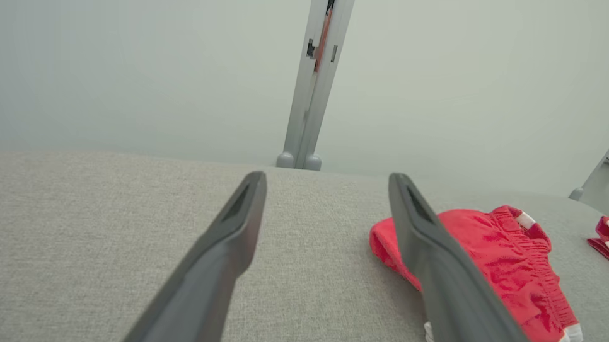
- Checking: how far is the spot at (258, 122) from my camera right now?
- The camera is 67.9 centimeters from the spot at (258, 122).
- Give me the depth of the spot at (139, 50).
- I'd say 56.8 centimeters.
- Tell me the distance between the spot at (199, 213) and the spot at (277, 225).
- The distance is about 7.6 centimeters.
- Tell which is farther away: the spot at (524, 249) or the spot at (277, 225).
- It's the spot at (277, 225).
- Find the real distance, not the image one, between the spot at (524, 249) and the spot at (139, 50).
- 64.7 centimeters
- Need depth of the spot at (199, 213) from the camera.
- That's 30.3 centimeters.
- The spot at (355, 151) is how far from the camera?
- 76.4 centimeters from the camera.
